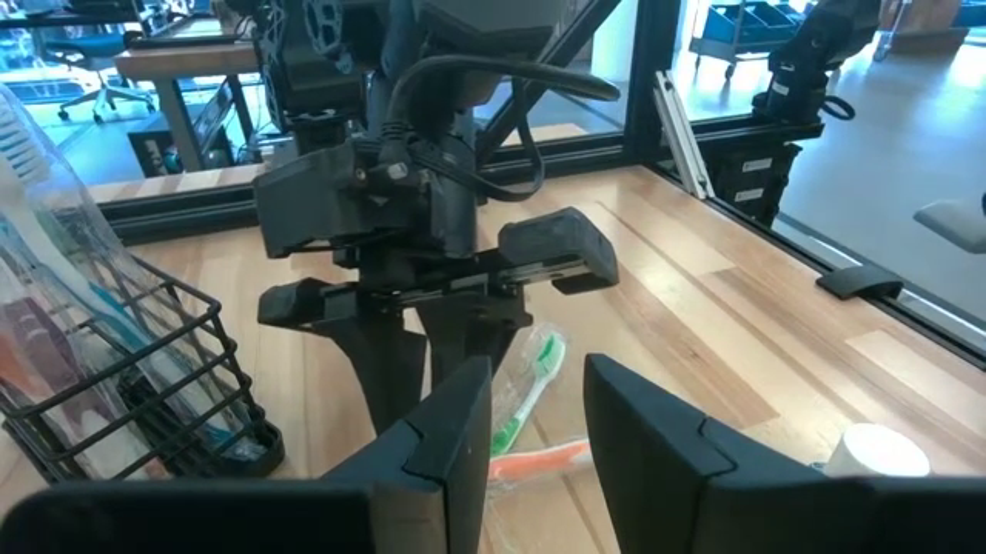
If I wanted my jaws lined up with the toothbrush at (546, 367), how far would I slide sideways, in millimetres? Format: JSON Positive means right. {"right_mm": 21}
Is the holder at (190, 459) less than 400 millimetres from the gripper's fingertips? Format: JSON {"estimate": true}
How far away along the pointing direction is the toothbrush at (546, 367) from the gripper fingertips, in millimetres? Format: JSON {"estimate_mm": 183}
